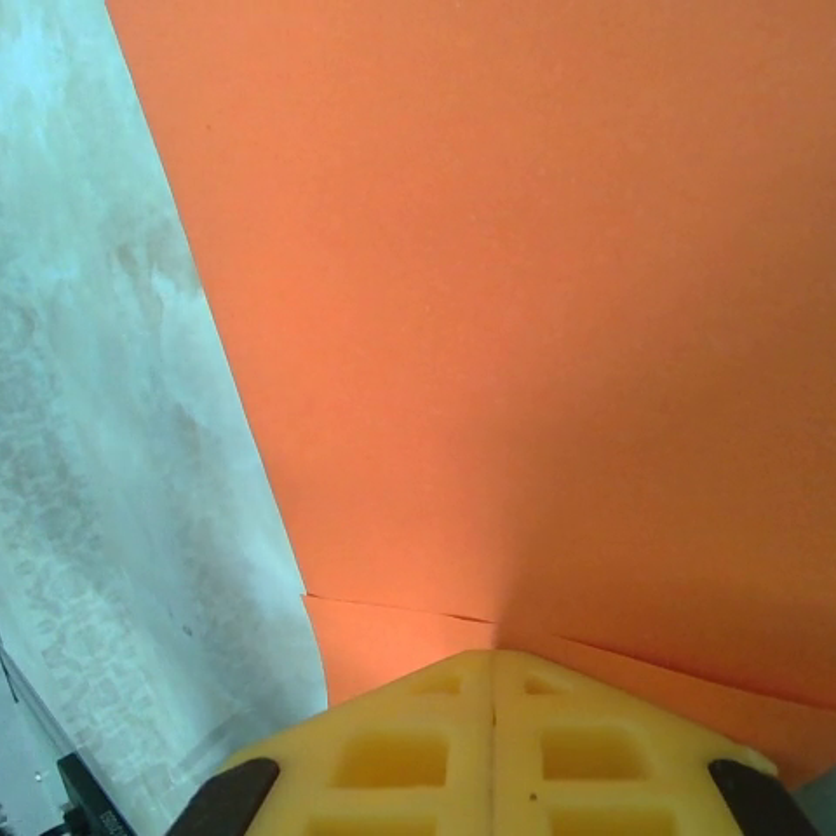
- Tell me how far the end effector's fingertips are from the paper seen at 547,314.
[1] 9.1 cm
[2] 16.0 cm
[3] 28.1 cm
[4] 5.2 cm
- 4
